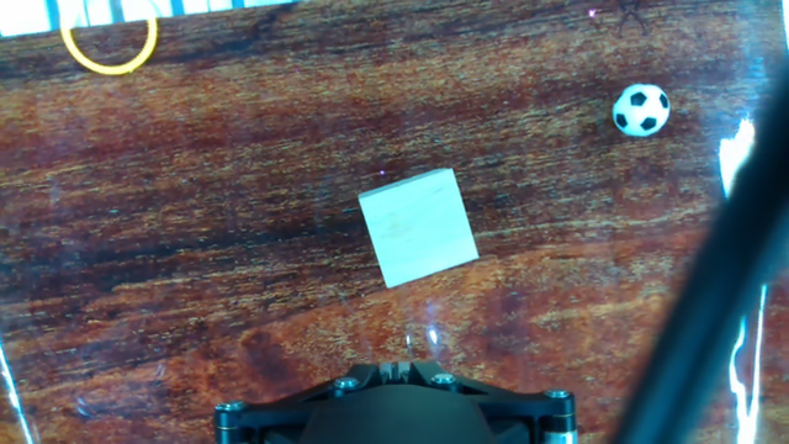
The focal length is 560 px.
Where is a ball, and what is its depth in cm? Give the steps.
Position in the image: (642, 106)
Opposite edges: (641, 84), (641, 136)
Span in pixels = 136 - 84 = 52 px
Physical span ≈ 3.4 cm
Distance from the camera = focal length × physical span / span in pixels = 560 × 3.4 / 52 = 36.6 cm
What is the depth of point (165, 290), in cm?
39.5
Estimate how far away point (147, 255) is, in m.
0.39
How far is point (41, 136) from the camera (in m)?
0.38
